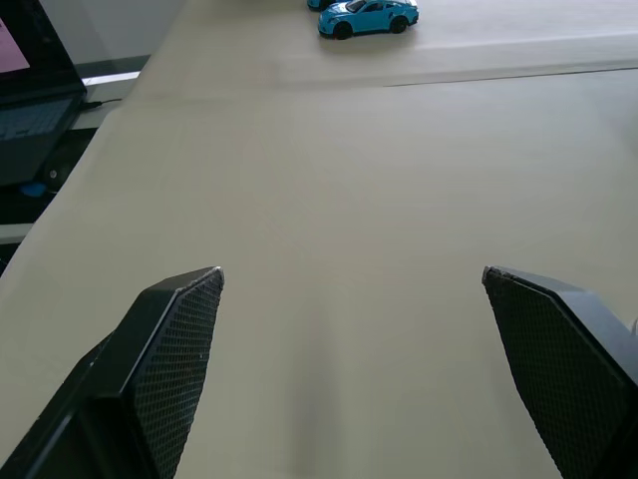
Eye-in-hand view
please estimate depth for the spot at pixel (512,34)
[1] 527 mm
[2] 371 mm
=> 2
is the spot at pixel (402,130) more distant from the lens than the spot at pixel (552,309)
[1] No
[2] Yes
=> 2
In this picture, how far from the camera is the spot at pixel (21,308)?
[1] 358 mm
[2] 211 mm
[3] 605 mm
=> 2
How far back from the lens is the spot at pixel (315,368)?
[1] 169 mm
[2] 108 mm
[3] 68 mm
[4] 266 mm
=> 1
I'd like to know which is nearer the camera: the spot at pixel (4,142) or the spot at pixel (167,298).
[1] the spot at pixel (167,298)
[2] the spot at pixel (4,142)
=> 1
